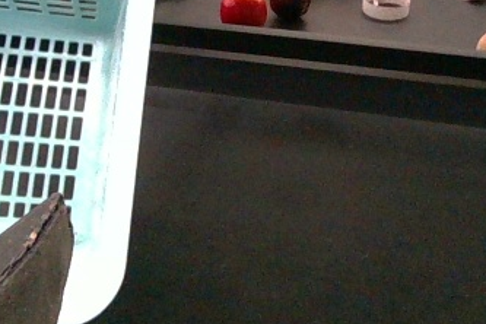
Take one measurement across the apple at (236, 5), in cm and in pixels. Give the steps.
Actual span ≈ 9.1 cm
Edge pixels: (221, 5), (266, 5)
Span in the image = 266 − 221 = 45 px
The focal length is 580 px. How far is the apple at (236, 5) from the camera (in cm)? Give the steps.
Distance = focal length × actual span ÷ span in the image = 580 × 9.1 ÷ 45 = 117.3 cm
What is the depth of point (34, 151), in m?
0.523
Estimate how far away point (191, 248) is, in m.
0.673
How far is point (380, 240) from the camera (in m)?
0.684
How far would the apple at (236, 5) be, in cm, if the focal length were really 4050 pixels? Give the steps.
Distance = focal length × actual span ÷ span in the image = 4050 × 9.1 ÷ 45 = 819.0 cm
